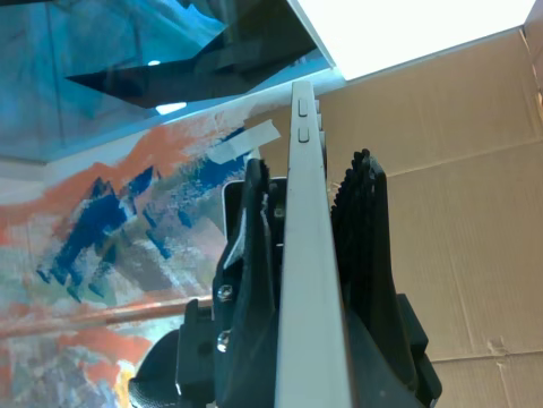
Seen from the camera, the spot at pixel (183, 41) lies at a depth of 0.75 m.
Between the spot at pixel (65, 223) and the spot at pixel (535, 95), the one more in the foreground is the spot at pixel (535, 95).
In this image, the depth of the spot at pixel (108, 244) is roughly 1.02 m.
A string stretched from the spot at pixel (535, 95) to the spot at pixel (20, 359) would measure 1.49 m.
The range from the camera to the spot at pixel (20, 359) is 1.15 m.
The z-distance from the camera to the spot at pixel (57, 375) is 1.09 m.
